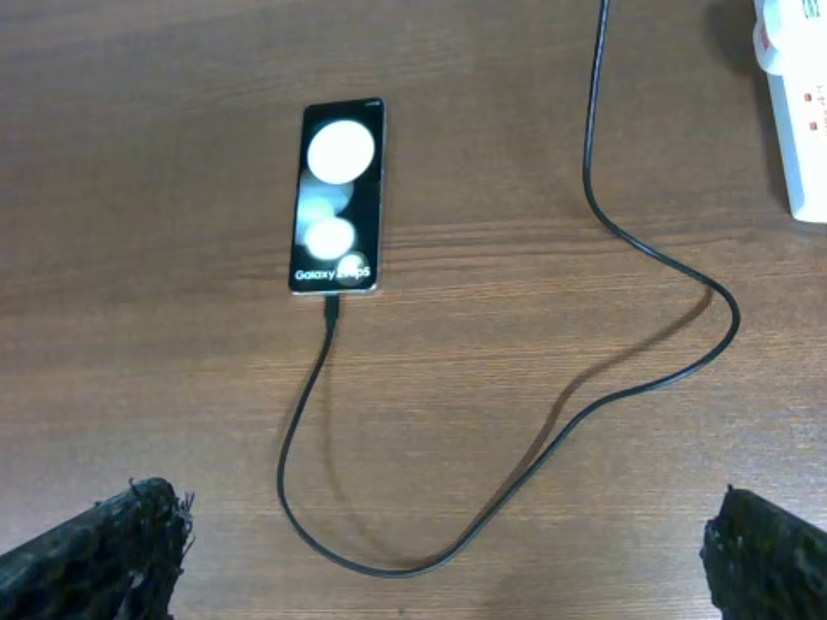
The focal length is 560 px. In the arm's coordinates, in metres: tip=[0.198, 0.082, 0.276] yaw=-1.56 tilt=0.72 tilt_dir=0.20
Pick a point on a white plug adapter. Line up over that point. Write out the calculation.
White plug adapter: pixel (814, 33)
Spot straight below the gripper: (526, 481)
Error right in the picture ≈ 0.199 m
Error up in the picture ≈ 0.284 m
Picture right, in the arm's axes = (cos(yaw), sin(yaw)) = (cos(-1.56), sin(-1.56)) = (0.011, -1.000)
Picture up, in the arm's axes = (-sin(yaw), cos(yaw)) = (1.000, 0.011)
Move = error right × picture right + error up × picture up = 0.199 × (0.011, -1.000) + 0.284 × (1.000, 0.011) = (0.286, -0.196) m
Target = tip + move = (0.198, 0.082) + (0.286, -0.196) = (0.484, -0.114) m
Length of the move = √(0.286² + (-0.196)²) = 0.347 m
Lined up to begin with (within 0.02 m)? 0.347 ≥ 0.02, so no
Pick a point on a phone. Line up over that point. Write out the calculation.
Phone: pixel (340, 188)
Spot straight below the gripper: (526, 481)
Error right in the picture ≈ -0.140 m
Error up in the picture ≈ 0.222 m
Picture right, in the arm's axes = (cos(yaw), sin(yaw)) = (cos(-1.56), sin(-1.56)) = (0.011, -1.000)
Picture up, in the arm's axes = (-sin(yaw), cos(yaw)) = (1.000, 0.011)
Move = error right × picture right + error up × picture up = -0.140 × (0.011, -1.000) + 0.222 × (1.000, 0.011) = (0.220, 0.142) m
Target = tip + move = (0.198, 0.082) + (0.220, 0.142) = (0.418, 0.224) m
Length of the move = √(0.220² + 0.142²) = 0.262 m
Lined up to begin with (within 0.02 m)? 0.262 ≥ 0.02, so no
